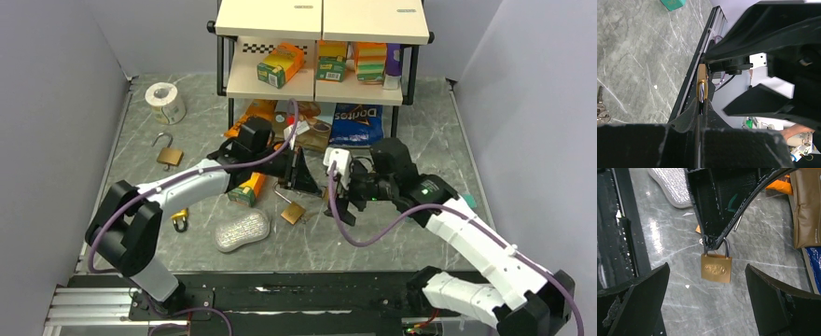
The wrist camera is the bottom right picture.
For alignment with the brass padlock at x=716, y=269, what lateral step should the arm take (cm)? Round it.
1 centimeter to the right, more or less.
